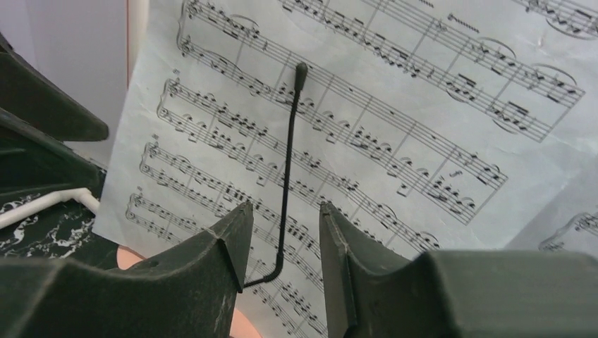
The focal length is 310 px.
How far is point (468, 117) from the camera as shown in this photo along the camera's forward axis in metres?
0.14

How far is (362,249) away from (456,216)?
0.10m

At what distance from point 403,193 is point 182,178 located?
5.30 inches

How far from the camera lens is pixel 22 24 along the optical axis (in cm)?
63.0

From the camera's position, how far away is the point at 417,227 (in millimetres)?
163

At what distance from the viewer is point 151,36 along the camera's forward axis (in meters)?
0.17

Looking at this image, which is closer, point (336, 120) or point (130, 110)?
point (336, 120)

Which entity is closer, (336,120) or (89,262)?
(336,120)

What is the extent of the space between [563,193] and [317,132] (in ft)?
0.39

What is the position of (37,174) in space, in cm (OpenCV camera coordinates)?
(-14.0, 0.1, 16.1)

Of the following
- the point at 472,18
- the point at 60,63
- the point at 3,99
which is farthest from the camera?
the point at 60,63

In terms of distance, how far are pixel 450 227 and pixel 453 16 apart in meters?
0.10

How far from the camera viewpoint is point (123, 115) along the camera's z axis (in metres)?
0.19

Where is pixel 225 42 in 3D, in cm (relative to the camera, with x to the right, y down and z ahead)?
(-3.9, -6.9, 16.1)

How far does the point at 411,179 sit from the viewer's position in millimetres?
159

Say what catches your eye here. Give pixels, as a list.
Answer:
- thin black wire holder [285, 162]

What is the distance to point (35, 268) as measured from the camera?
3.3 centimetres

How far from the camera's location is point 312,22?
147 mm
